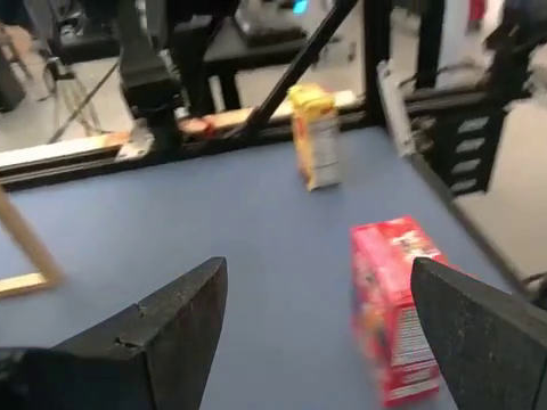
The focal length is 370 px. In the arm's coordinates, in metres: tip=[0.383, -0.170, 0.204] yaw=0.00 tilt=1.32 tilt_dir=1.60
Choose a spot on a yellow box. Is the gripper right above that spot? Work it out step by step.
Yellow box: pixel (315, 124)
Going straight down, the gripper lands: below the picture
Error right in the picture ≈ 0.013 m
Error up in the picture ≈ 0.346 m
Picture right, in the arm's axes = (cos(yaw), sin(yaw)) = (cos(0.00), sin(0.00)) = (1.000, 0.000)
Picture up, in the arm's axes = (-sin(yaw), cos(yaw)) = (0.000, 1.000)
Move = error right × picture right + error up × picture up = 0.013 × (1.000, 0.000) + 0.346 × (0.000, 1.000) = (0.013, 0.346) m
New position = tip + move = (0.383, -0.170) + (0.013, 0.346) = (0.396, 0.176) m
Distance to move = √(0.013² + 0.346²) = 0.346 m
Lined up (within 0.02 m)? 0.346 ≥ 0.02, so no
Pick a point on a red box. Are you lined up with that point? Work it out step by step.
Red box: pixel (391, 243)
Going straight down, the gripper lands: below the picture
Error right in the picture ≈ 0.048 m
Error up in the picture ≈ 0.101 m
Picture right, in the arm's axes = (cos(yaw), sin(yaw)) = (cos(0.00), sin(0.00)) = (1.000, 0.000)
Picture up, in the arm's axes = (-sin(yaw), cos(yaw)) = (0.000, 1.000)
Move = error right × picture right + error up × picture up = 0.048 × (1.000, 0.000) + 0.101 × (0.000, 1.000) = (0.048, 0.101) m
New position = tip + move = (0.383, -0.170) + (0.048, 0.101) = (0.431, -0.069) m
Distance to move = √(0.048² + 0.101²) = 0.112 m
Lined up (within 0.02 m)? 0.112 ≥ 0.02, so no
